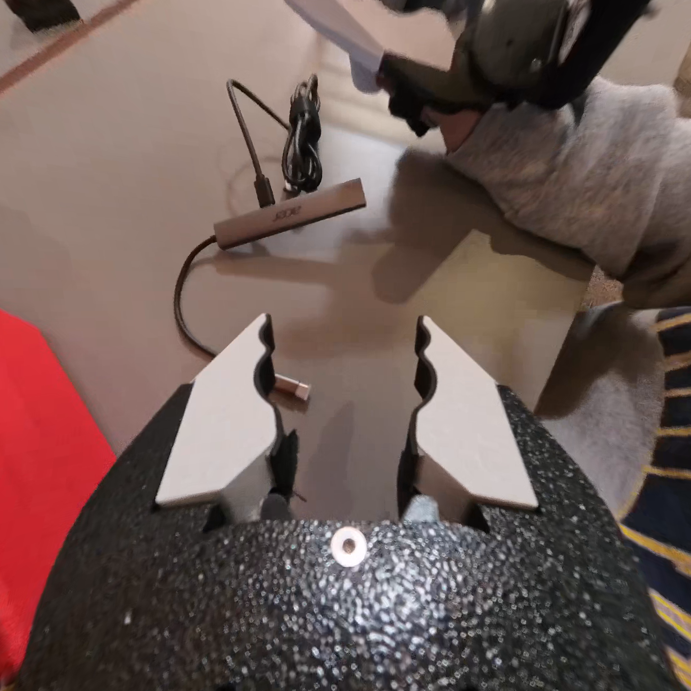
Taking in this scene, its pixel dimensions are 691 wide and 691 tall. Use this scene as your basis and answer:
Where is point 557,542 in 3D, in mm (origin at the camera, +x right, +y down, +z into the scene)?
(40, 37, 54)

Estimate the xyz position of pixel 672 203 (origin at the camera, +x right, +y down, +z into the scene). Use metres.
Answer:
(0.227, -0.099, 0.201)

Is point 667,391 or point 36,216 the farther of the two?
point 36,216

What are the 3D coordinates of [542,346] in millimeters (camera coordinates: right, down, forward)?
(150, 0, 221)

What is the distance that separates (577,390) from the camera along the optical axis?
0.708ft

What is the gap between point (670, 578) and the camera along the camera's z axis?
131 millimetres

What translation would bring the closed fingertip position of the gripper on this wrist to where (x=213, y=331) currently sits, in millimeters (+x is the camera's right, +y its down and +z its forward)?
(-100, 5, 69)

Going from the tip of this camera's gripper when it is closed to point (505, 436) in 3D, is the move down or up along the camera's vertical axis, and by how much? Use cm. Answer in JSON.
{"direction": "down", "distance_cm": 3.9}

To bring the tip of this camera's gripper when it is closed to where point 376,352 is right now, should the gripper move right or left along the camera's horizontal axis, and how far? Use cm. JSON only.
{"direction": "right", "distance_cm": 2.3}

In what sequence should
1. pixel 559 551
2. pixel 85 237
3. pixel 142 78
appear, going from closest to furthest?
1. pixel 559 551
2. pixel 85 237
3. pixel 142 78

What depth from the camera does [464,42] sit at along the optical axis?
0.17 meters

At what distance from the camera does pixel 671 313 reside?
19.0cm

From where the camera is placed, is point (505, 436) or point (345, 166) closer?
point (505, 436)

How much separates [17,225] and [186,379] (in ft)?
0.69

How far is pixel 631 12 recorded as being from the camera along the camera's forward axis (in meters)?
0.14

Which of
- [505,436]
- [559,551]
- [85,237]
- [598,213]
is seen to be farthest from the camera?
[85,237]

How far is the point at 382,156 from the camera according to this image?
0.28m

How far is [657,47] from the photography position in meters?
0.33

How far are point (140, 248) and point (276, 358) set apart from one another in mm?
153

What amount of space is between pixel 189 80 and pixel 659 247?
18.10 inches

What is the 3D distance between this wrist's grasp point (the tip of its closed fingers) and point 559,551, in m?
0.12

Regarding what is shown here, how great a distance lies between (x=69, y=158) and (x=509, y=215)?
1.325ft

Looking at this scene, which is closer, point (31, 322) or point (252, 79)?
point (31, 322)

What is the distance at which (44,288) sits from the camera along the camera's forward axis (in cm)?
23.0

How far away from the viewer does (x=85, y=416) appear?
190 millimetres

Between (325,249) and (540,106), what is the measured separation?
179mm

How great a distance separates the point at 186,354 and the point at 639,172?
34.2cm
